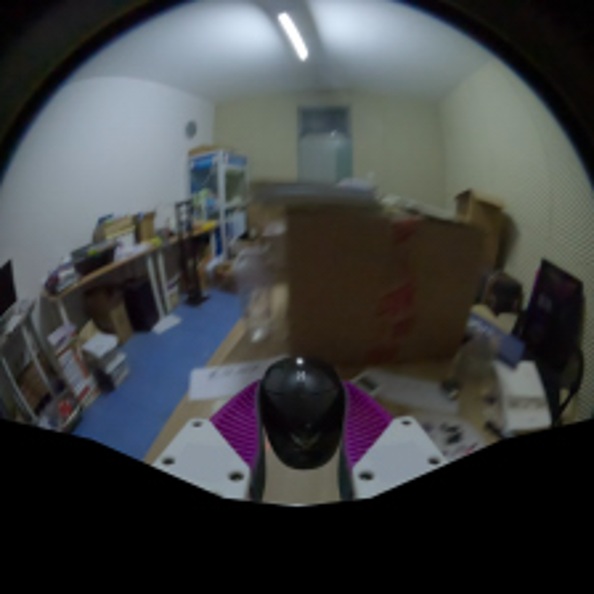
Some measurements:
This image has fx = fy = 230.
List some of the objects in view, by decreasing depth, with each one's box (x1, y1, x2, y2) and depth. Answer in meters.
- white metal shelf: [188, 151, 249, 260], 2.803 m
- black computer tower: [125, 278, 159, 331], 1.759 m
- large cardboard box: [85, 286, 133, 345], 1.495 m
- clear plastic bottle: [233, 247, 273, 342], 0.508 m
- white paper sheet: [188, 355, 286, 400], 0.431 m
- large cardboard box: [286, 207, 483, 366], 0.400 m
- clear plastic bottle: [443, 334, 504, 432], 0.393 m
- white paper sheet: [414, 411, 485, 461], 0.270 m

